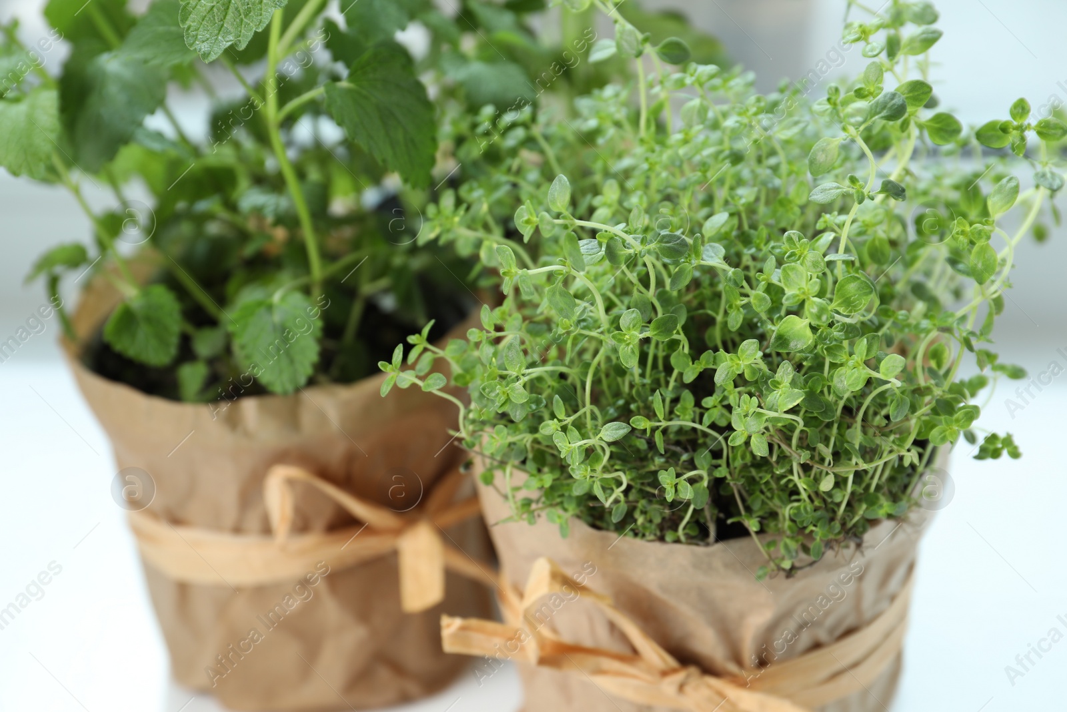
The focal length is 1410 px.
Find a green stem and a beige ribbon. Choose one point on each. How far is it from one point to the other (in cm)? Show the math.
Green stem: pixel (285, 160), depth ≈ 40.6 cm
Beige ribbon: pixel (315, 548), depth ≈ 43.1 cm
Gap in the image plane ≈ 11.5 cm
Depth gap = 43.1 - 40.6 = 2.5 cm
Straight-line distance = √(gap in the image plane² + depth gap²) = √(11.5² + 2.5²) = 11.8 cm
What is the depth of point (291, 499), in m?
0.428
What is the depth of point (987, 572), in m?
0.484
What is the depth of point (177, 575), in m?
0.446
